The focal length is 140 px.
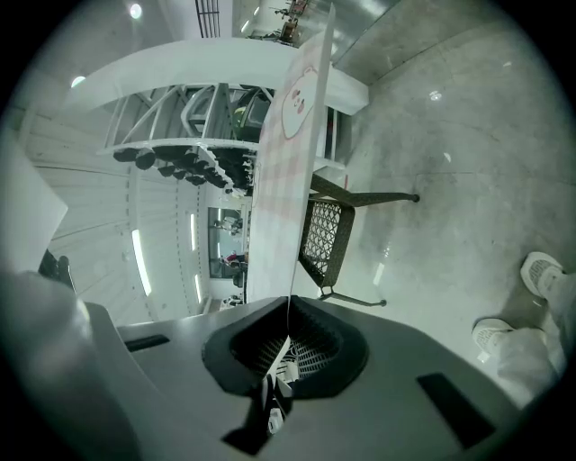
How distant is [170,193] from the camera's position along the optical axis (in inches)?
117.14

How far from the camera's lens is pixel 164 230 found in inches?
112.36

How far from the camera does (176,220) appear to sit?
3.434 metres

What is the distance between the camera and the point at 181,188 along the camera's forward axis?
3468 millimetres

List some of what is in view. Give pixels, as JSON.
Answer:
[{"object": "tablecloth", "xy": [283, 181]}]

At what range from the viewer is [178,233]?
356.8 cm
